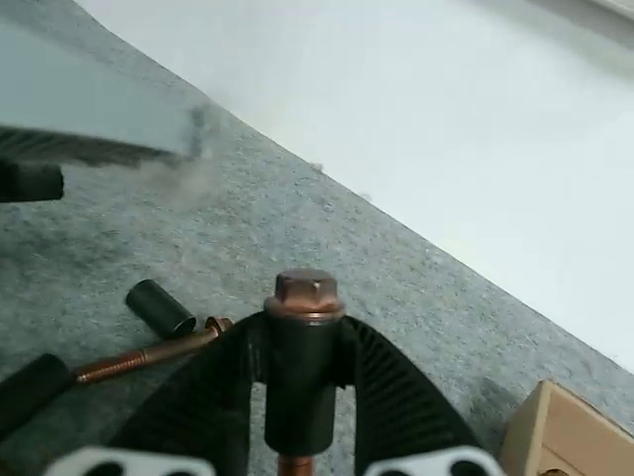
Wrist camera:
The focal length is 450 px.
Seen from the camera, does reaching the loose sleeve at (159, 308) from its right put the hand between the dark sleeve at (299, 381) and the loose sleeve at (159, 308)?

Yes.

To check whether a tray fits between them, you run a ruler from the dark sleeve at (299, 381) toward the loose bolt at (150, 351). Which way in the picture does it point, right or left?

Left.

Would the loose bolt at (150, 351) need a longer hook than the dark sleeve at (299, 381) to pull it in to the camera?

Yes.

With pixel x increasing to the right, is the image centre's x minus the loose bolt at (150, 351)'s x-coordinate negative or positive?

Positive.

